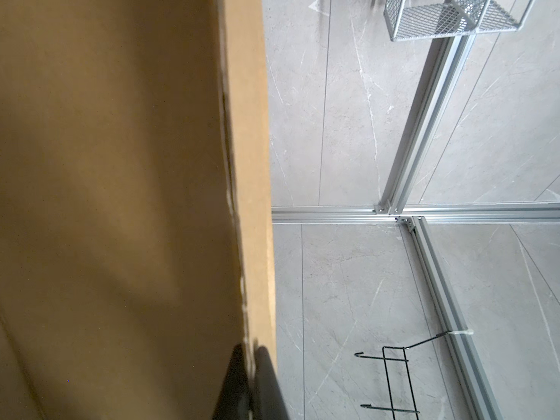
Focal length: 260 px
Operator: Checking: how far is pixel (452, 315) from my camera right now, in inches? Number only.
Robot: 21.6
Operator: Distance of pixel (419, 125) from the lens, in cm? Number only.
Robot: 52.2
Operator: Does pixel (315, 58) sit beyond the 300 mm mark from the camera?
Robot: Yes
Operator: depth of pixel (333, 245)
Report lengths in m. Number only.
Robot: 0.687
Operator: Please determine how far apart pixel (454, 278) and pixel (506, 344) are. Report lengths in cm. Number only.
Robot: 13.3
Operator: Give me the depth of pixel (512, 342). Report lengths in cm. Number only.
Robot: 54.5
